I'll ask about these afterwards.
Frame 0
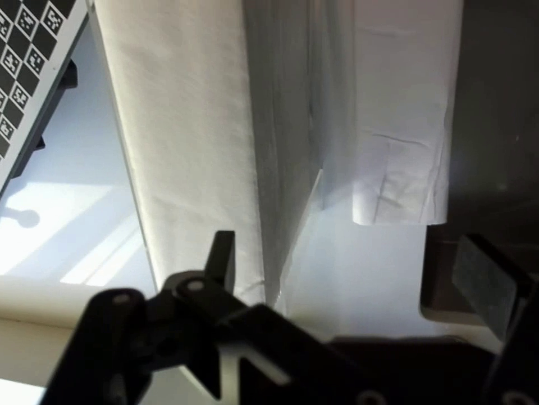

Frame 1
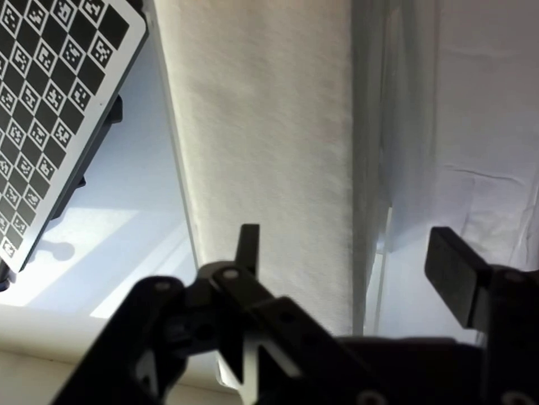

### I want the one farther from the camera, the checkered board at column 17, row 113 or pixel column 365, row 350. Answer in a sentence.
The checkered board at column 17, row 113 is the farther one.

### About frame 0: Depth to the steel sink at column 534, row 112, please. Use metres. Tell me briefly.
About 0.502 metres.

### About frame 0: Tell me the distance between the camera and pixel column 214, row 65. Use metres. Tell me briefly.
Looks like 0.210 metres.

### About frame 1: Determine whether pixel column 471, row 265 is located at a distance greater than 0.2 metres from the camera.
no

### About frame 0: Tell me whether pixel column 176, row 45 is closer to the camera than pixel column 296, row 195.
yes

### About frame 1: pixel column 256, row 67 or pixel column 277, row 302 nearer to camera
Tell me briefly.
Pixel column 277, row 302, I think.

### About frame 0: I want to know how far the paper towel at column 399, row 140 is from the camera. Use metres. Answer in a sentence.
It's about 0.378 metres away.

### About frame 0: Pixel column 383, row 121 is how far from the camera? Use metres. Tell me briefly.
About 0.373 metres.

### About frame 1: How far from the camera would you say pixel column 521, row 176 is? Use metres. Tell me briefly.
Approximately 0.318 metres.

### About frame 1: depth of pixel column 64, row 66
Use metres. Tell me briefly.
Approximately 0.297 metres.

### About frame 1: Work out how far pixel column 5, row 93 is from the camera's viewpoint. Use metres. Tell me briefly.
About 0.332 metres from the camera.

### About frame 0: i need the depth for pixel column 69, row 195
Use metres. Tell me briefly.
Roughly 0.513 metres from the viewpoint.

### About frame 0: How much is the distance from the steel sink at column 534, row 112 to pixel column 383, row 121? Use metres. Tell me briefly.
Close to 0.256 metres.

